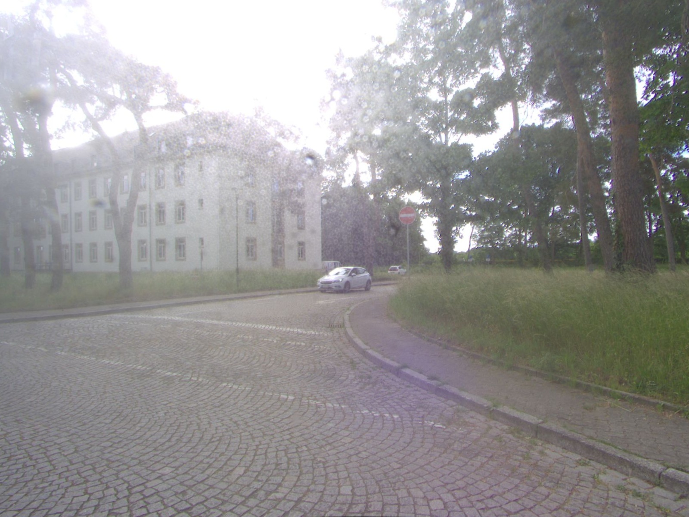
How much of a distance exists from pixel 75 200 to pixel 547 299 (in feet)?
189

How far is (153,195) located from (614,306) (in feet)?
149

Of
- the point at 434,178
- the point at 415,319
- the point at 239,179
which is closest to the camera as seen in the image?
the point at 415,319

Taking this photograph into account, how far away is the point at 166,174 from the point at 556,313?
43.4 meters

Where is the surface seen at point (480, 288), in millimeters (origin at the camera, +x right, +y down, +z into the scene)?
(2814, 588, 8647)

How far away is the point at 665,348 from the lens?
493 cm

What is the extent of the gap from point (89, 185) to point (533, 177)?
162 feet

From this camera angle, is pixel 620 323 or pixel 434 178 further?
pixel 434 178

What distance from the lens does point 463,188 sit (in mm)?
19018

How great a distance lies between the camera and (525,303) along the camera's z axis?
21.2 feet

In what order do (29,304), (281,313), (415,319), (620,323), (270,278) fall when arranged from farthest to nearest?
(270,278), (29,304), (281,313), (415,319), (620,323)

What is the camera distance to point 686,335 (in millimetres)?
4778

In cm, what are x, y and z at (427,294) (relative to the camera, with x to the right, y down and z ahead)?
(200, 83, 1009)

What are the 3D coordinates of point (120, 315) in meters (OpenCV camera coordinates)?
(-7.30, 1.79, 14.08)

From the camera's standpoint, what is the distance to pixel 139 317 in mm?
12940

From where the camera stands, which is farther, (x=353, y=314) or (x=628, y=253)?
(x=353, y=314)

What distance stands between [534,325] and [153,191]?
146 feet

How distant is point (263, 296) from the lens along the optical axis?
21267 mm

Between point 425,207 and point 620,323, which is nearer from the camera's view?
point 620,323

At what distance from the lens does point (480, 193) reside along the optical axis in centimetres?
1797

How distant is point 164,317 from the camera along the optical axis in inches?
502

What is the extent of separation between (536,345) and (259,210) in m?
39.9

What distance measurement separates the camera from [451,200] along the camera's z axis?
1651 centimetres
